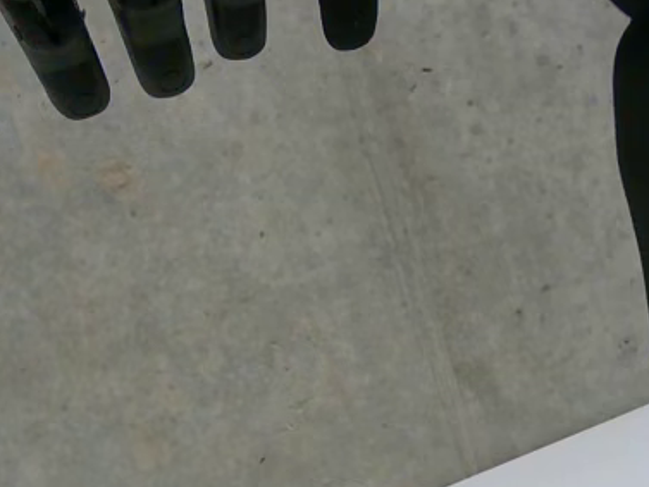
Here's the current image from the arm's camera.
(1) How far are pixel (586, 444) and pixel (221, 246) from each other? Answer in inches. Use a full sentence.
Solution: As the crow flies, pixel (586, 444) to pixel (221, 246) is 17.1 inches.
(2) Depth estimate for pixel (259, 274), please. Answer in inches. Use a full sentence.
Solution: The distance between the lens and pixel (259, 274) is 26.8 inches.
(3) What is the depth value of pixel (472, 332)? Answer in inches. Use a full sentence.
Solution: The z-distance from the camera to pixel (472, 332) is 28.0 inches.
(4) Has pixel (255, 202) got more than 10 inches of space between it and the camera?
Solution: yes
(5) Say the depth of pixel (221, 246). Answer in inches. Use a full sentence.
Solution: Measured from the camera, pixel (221, 246) is 26.6 inches away.
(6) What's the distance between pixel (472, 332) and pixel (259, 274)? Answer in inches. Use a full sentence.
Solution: Taking depth into account, pixel (472, 332) and pixel (259, 274) are 9.2 inches apart.
